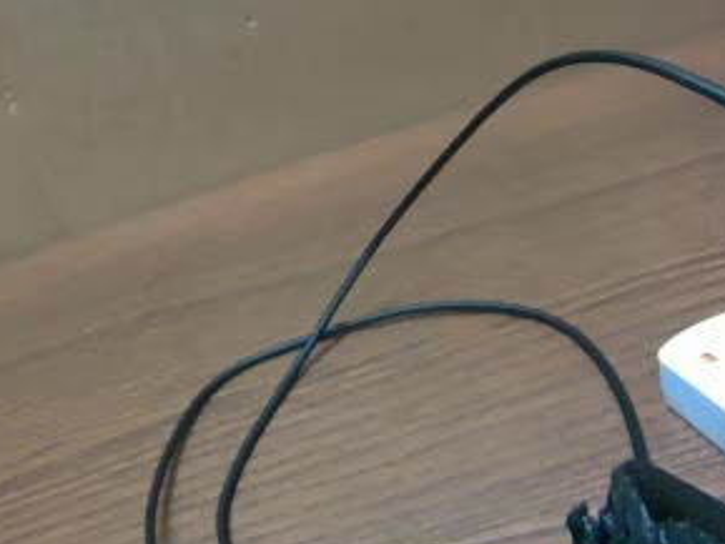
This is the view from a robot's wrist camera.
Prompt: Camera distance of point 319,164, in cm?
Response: around 61.1 cm

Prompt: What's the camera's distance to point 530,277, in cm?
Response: around 43.7 cm

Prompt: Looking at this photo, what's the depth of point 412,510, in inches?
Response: around 13.0 in

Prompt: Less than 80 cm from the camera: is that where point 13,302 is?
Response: yes

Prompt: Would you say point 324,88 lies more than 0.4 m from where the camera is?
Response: yes

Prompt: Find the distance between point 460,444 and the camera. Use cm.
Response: around 35.4 cm

